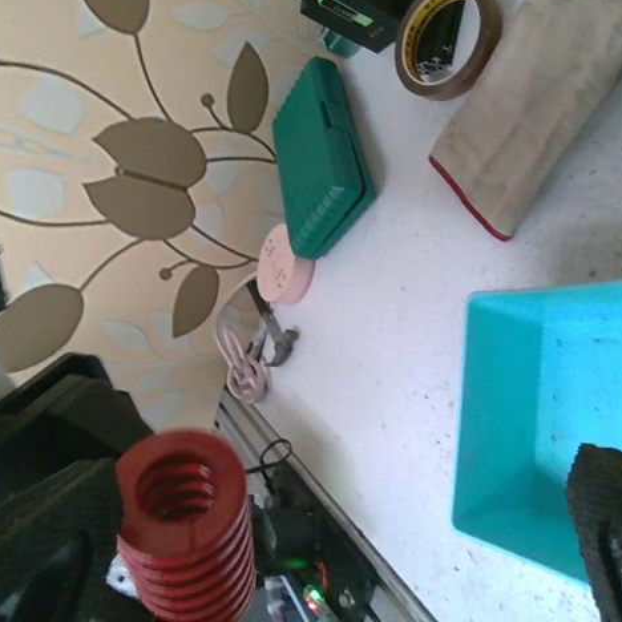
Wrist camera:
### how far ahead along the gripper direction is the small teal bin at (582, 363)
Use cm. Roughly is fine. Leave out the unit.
20

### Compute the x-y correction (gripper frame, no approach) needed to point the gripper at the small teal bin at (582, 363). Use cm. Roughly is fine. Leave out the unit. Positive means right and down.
15, 11

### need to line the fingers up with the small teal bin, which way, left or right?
right

